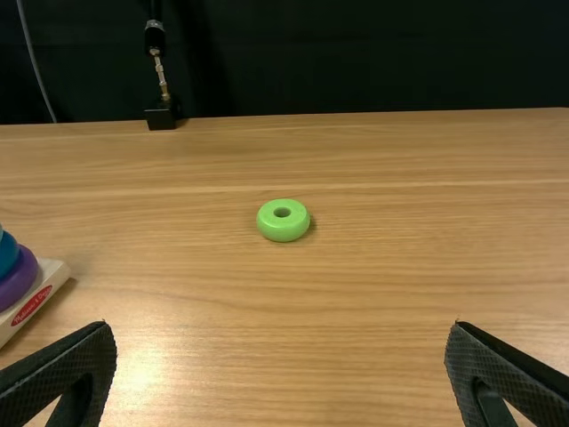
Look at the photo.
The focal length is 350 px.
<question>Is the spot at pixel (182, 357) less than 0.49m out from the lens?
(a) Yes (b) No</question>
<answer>a</answer>
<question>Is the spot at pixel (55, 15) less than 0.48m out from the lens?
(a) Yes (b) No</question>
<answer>b</answer>
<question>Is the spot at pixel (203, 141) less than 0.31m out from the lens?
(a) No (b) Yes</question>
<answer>a</answer>
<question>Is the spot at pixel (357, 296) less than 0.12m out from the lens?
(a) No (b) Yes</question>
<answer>a</answer>
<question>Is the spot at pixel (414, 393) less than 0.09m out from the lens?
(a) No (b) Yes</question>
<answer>a</answer>
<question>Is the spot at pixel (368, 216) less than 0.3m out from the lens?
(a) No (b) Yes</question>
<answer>a</answer>
